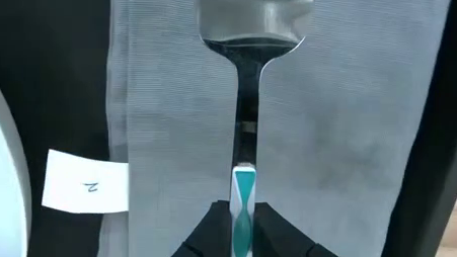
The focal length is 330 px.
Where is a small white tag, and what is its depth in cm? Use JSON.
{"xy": [86, 181], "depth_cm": 14.0}
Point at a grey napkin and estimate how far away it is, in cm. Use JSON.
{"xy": [338, 125], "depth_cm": 13.6}
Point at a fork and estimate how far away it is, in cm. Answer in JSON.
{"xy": [254, 24], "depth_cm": 8.2}
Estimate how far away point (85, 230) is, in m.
0.170
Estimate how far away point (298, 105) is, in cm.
13.4
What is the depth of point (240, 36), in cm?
8.4
